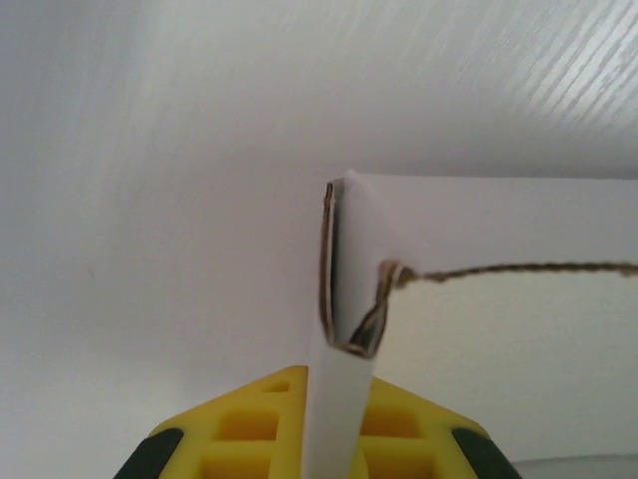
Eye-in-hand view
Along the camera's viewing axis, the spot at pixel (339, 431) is 6 cm out.
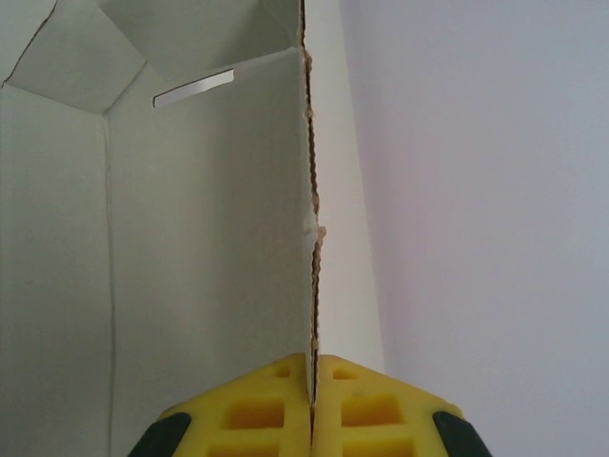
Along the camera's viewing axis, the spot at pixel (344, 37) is 56 cm out.
